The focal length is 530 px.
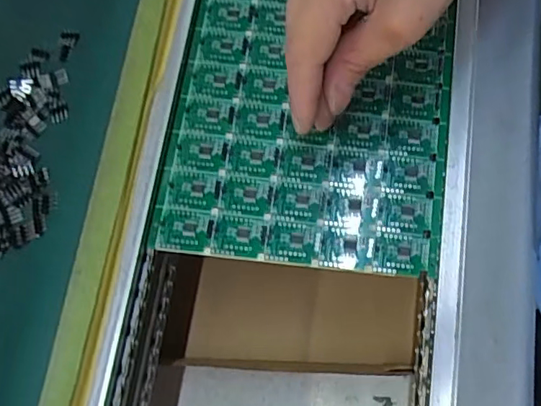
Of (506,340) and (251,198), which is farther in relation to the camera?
(251,198)

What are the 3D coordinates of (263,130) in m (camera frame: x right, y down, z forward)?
(-0.002, -0.039, 0.299)

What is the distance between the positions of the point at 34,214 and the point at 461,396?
0.743ft

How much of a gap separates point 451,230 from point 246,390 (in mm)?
183

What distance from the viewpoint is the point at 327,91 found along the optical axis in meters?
0.26

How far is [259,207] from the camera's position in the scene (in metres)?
0.28

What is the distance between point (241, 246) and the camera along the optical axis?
27.8 centimetres

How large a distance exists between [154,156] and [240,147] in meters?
0.05

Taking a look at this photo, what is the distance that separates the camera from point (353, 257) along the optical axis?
0.27 meters

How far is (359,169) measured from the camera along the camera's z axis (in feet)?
0.93

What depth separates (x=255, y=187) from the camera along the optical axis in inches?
11.34

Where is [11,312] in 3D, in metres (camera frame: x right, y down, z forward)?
(-0.124, 0.055, 0.281)

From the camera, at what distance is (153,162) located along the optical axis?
29.8 centimetres

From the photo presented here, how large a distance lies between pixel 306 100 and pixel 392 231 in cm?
7.8

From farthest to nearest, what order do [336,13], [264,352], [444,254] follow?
[264,352] > [444,254] > [336,13]

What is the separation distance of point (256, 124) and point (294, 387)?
17.4cm

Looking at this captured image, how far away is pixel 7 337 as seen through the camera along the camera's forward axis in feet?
0.91

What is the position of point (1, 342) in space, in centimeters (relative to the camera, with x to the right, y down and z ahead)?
(-12.7, 6.8, 27.6)

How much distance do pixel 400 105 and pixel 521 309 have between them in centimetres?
12.8

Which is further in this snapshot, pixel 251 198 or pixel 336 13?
pixel 251 198

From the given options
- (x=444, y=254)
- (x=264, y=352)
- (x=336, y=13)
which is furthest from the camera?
(x=264, y=352)

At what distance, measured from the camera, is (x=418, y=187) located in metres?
0.28

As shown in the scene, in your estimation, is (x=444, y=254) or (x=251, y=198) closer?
(x=444, y=254)
